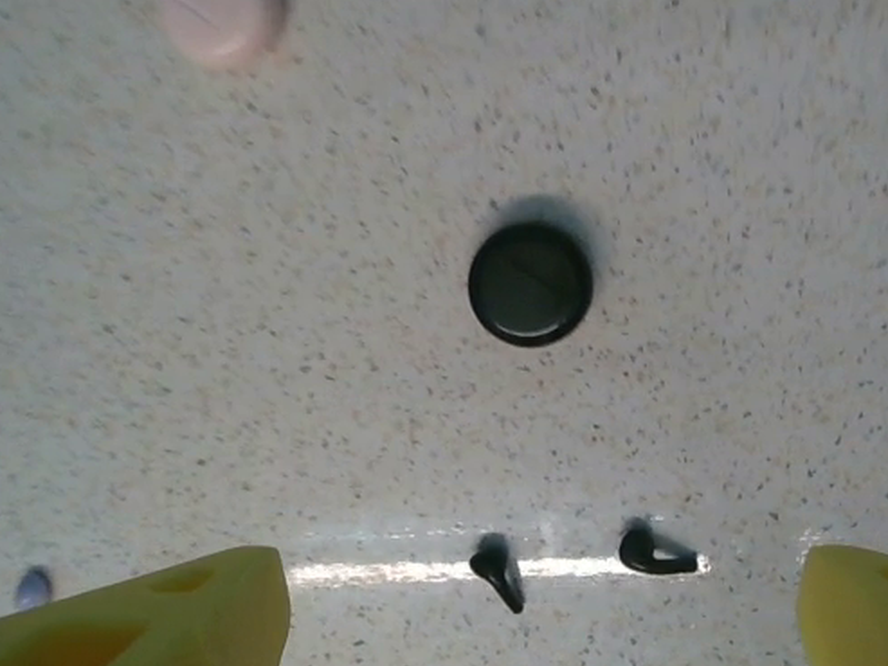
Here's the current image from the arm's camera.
Which object is closer to the gripper's fingertips in 3D space, the black case seen at (530, 283) or the black earbuds?
1. the black case 2. the black earbuds
1
Alignment check: must the lilac earbud move left or right in the picture to be in line with the fixed gripper?
1. right 2. left
1
In the wrist camera image, which vertical direction is the lilac earbud from the black case seen at (530, 283)? Pick down or up.
1. down 2. up
1
